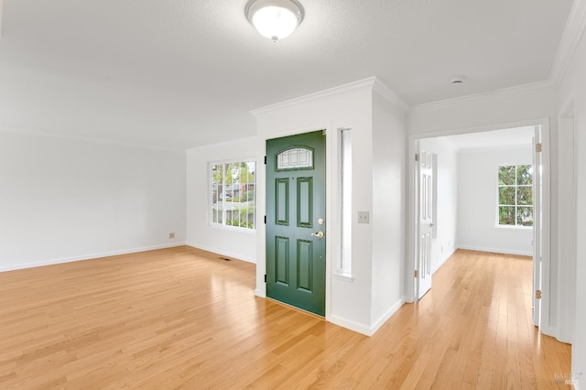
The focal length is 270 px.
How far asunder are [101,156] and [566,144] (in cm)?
740

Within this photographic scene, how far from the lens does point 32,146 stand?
503 cm

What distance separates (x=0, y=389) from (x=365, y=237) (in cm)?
309

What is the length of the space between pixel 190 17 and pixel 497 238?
25.0 feet

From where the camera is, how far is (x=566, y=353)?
2396 millimetres

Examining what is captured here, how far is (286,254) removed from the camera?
11.3 feet

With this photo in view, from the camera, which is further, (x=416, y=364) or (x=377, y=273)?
(x=377, y=273)

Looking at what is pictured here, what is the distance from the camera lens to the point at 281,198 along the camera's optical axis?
11.5ft

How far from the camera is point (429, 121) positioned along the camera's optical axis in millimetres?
3389

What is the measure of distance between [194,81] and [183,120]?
65.8 inches

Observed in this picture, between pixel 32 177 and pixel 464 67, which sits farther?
pixel 32 177

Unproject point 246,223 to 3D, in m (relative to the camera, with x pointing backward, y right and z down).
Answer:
(-5.85, -0.99, 0.61)

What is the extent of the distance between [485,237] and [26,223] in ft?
31.8

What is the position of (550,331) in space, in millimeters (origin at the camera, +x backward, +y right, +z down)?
(-2703, 2537, 1348)

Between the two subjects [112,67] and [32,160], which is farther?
[32,160]

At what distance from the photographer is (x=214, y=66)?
2398mm

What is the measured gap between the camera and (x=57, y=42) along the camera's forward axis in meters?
2.02

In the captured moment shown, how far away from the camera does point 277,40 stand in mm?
2002

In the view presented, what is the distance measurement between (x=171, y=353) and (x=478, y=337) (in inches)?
114

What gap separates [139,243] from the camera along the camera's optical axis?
6410mm

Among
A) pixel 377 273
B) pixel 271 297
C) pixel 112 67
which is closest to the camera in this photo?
pixel 112 67

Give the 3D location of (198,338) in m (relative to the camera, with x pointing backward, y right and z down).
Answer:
(-2.65, -0.91, 1.38)

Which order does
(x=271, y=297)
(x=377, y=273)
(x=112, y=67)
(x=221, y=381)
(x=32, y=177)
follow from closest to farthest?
(x=221, y=381)
(x=112, y=67)
(x=377, y=273)
(x=271, y=297)
(x=32, y=177)
